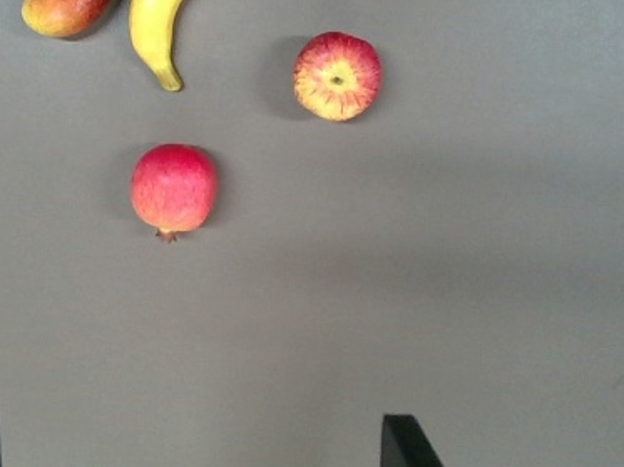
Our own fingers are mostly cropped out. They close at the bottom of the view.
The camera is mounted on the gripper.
- tool tip to the apple near x=338, y=66, in tool frame
(A) 9.7 centimetres right / 14.1 centimetres up / 37.8 centimetres forward (B) 9.7 centimetres left / 14.1 centimetres down / 37.8 centimetres forward (C) 9.7 centimetres right / 14.1 centimetres down / 37.8 centimetres forward (D) 9.7 centimetres left / 14.1 centimetres up / 37.8 centimetres forward
- A
